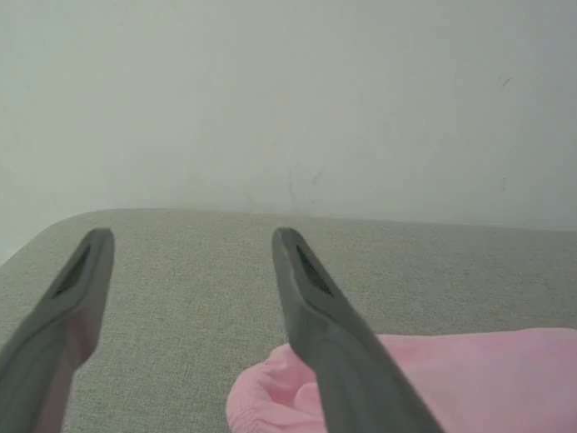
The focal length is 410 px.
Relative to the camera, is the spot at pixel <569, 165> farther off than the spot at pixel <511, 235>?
Yes
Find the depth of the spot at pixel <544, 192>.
572 millimeters
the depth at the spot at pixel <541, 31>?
479 millimeters
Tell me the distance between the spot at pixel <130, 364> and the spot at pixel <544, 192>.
543 millimeters
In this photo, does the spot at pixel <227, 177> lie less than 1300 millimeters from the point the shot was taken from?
Yes
